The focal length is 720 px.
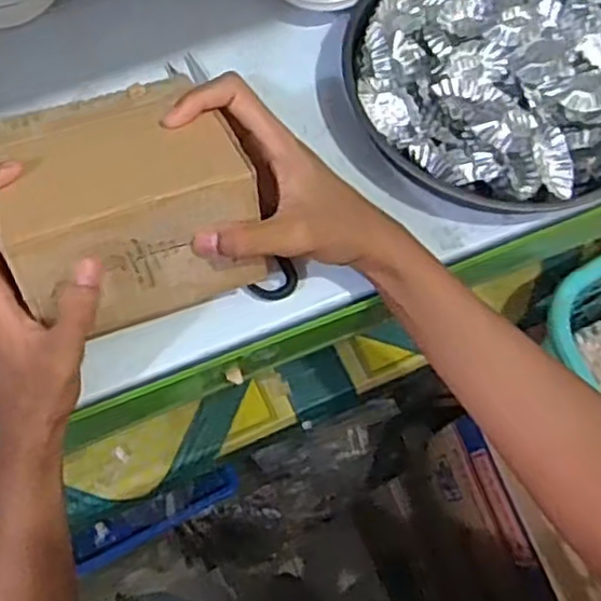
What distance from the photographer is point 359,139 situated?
1.642 ft

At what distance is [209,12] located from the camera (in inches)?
21.33

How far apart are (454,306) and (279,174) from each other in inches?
4.97

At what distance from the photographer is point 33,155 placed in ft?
1.177

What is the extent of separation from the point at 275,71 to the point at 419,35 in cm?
10.6

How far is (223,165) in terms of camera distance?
1.198ft

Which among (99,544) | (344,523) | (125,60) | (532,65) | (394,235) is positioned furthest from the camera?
(344,523)

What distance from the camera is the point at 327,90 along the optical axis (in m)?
0.513

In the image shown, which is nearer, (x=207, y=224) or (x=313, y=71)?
(x=207, y=224)

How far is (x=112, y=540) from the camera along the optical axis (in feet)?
2.783

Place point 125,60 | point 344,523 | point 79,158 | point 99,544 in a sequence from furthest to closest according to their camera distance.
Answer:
point 344,523 → point 99,544 → point 125,60 → point 79,158

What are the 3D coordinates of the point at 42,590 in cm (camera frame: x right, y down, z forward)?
(-13.5, 14.9, 38.0)

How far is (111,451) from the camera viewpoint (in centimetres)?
55.2

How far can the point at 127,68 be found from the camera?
52.7cm

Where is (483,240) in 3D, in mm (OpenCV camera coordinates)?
(120, -42, 489)

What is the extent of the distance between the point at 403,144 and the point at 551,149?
0.310ft

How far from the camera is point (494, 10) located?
0.499 metres

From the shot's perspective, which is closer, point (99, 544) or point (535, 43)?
point (535, 43)

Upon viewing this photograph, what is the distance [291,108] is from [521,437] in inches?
10.40

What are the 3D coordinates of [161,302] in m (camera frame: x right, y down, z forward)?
(-0.079, 0.000, 0.402)

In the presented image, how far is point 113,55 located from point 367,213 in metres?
0.251

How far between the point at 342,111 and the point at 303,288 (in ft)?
0.444
